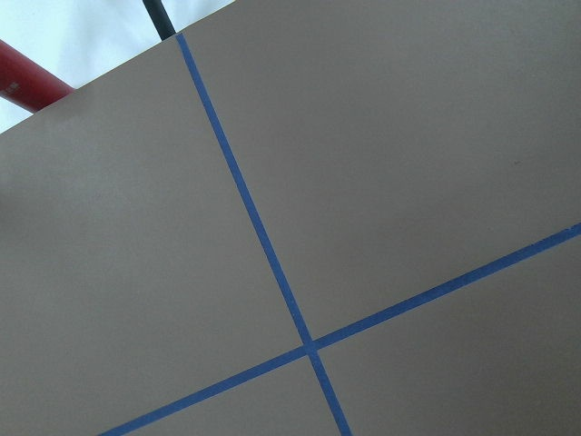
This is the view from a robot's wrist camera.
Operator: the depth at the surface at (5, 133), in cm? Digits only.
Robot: 54.5
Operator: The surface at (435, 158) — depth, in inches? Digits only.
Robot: 16.7
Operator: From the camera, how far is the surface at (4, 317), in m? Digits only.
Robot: 0.499
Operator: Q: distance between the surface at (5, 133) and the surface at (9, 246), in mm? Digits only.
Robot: 149
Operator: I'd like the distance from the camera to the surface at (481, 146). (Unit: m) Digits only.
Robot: 0.417
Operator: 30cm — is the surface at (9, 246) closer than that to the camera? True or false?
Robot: False.
